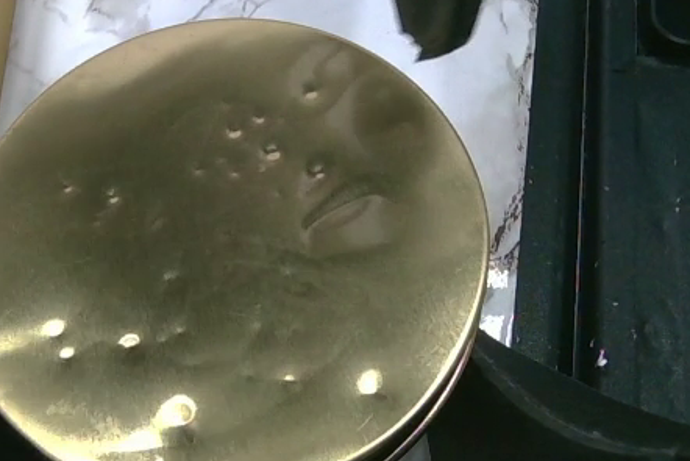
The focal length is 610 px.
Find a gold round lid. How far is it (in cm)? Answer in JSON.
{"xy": [220, 268], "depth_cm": 8.9}
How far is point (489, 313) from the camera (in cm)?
15.5
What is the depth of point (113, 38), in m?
0.203
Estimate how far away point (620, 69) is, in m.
0.184
